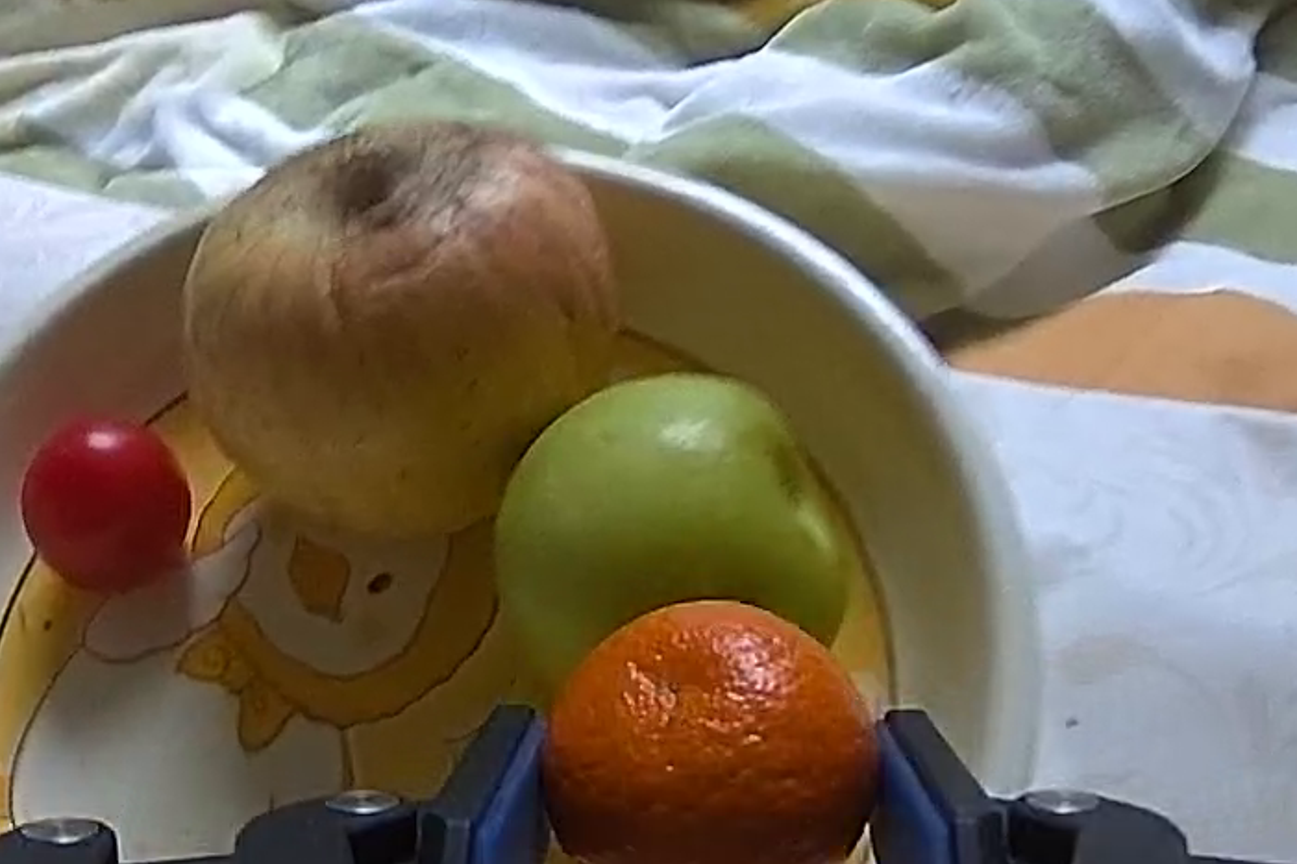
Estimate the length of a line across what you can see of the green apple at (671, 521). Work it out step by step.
True size ≈ 4.7 cm
Edges: (495, 552), (823, 495)
Apparent size = √((823 - 495)² + (552 - 495)²) = 333 px
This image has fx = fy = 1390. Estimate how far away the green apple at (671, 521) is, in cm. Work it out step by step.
Distance = focal length · true size / apparent size = 1390 · 4.7 / 333 = 19.6 cm
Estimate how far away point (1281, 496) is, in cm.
24.7
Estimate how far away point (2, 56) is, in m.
0.618
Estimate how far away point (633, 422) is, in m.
0.192
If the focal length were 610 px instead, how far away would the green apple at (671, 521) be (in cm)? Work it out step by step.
Distance = focal length · true size / apparent size = 610 · 4.7 / 333 = 8.6 cm
